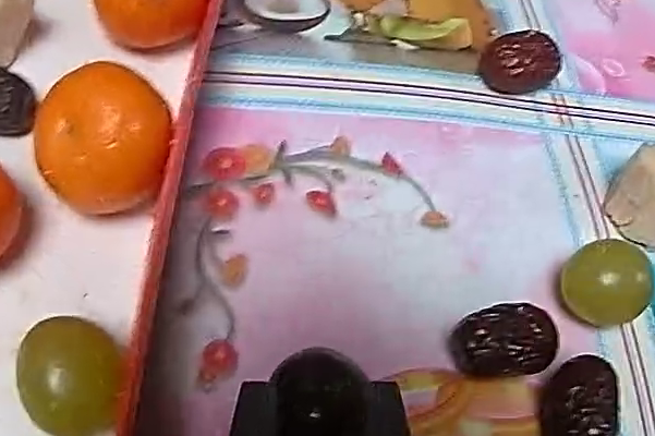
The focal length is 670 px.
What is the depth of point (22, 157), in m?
0.174
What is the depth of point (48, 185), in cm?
15.5
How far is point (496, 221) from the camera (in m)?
0.189
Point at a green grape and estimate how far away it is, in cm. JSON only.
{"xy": [602, 283], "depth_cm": 16.0}
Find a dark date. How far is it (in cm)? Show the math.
Location: (511, 338)
Edges: (500, 304), (507, 376)
Apparent size = √((507 − 500)² + (376 − 304)²) = 72 px
Physical size ≈ 1.7 cm
Distance from the camera = focal length × physical size / apparent size = 670 × 1.7 / 72 = 15.8 cm
